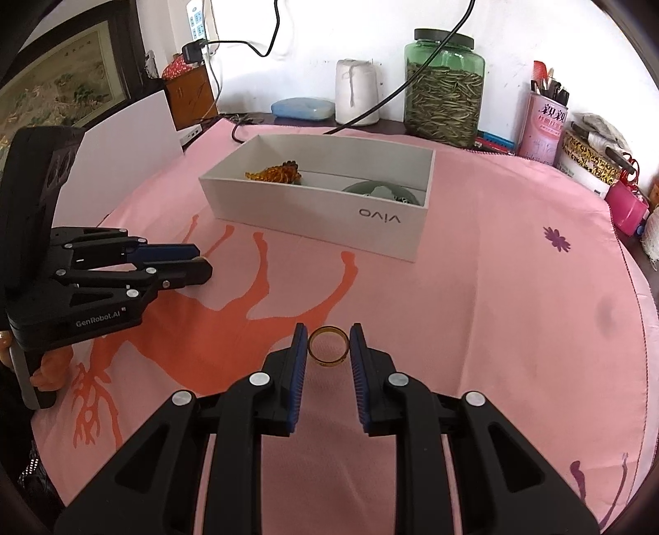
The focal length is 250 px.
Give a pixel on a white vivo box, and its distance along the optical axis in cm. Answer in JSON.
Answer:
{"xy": [313, 218], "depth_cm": 17.5}

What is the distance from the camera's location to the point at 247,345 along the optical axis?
0.138 m

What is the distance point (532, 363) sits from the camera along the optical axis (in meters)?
0.107

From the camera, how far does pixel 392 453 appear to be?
0.303 feet

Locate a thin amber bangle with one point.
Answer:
(328, 346)

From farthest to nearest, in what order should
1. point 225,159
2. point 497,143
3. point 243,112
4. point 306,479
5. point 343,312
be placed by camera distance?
point 243,112 → point 497,143 → point 225,159 → point 343,312 → point 306,479

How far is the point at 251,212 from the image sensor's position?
19.6 centimetres

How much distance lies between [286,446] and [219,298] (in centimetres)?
10.5

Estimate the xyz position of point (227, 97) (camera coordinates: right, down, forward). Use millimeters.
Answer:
(-268, -462, 524)

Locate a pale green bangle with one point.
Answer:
(370, 189)

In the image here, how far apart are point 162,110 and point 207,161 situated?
0.477ft

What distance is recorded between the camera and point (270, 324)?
0.146 meters

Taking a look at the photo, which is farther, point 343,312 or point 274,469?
point 343,312

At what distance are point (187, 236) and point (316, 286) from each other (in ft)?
0.459

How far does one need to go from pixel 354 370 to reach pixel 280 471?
0.213 feet

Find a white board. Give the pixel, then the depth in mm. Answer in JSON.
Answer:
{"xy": [123, 157], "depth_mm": 266}

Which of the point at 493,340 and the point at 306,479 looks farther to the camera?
the point at 493,340

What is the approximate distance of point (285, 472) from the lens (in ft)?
0.294

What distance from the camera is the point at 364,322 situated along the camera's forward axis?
14.2 cm

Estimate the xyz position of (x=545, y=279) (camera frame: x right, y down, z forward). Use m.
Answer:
(0.170, 0.008, 0.143)

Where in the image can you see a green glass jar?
[443, 84]

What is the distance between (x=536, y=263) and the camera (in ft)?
0.505
